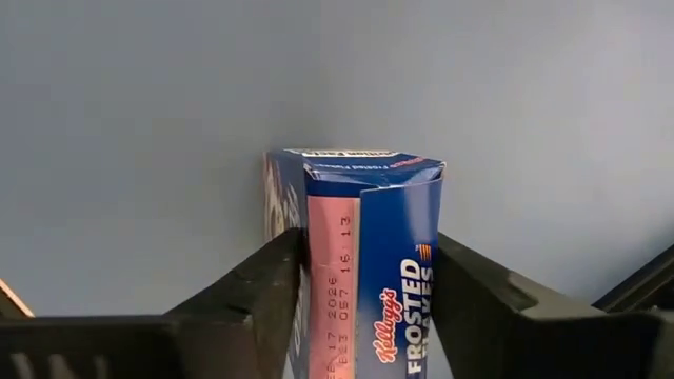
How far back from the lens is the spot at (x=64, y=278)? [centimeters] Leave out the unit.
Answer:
19.3
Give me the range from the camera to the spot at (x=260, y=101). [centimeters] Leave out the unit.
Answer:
19.5
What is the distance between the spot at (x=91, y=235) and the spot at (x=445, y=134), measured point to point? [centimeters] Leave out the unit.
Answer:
21.6
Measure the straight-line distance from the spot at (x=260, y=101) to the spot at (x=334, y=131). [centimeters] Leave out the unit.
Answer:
4.5
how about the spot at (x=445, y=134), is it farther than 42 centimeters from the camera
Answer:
nope
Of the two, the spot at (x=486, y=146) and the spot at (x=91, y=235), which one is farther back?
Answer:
spot at (x=486, y=146)
